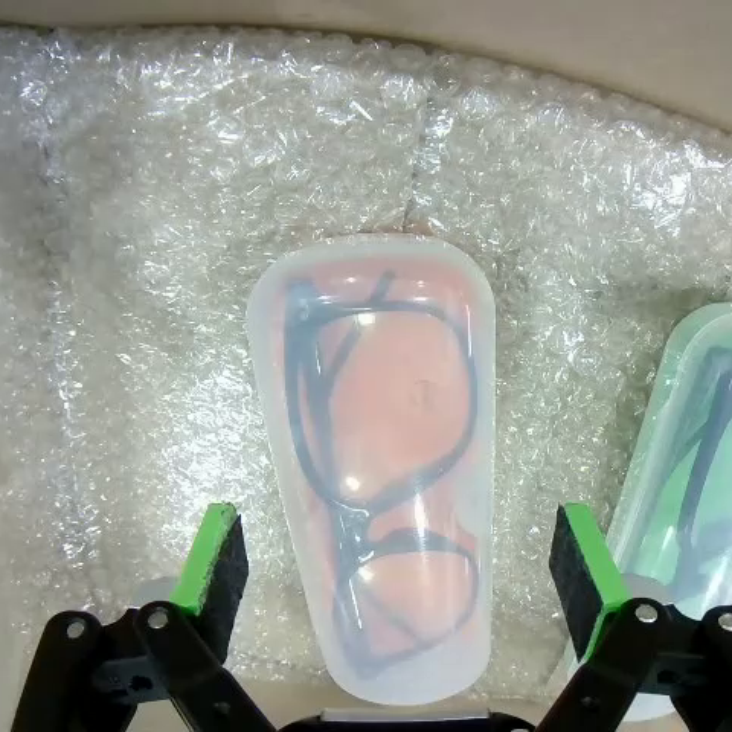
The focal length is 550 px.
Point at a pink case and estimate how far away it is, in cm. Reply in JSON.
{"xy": [385, 458], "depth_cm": 16.3}
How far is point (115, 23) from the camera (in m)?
0.113
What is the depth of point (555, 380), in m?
0.164
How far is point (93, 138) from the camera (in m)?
0.134
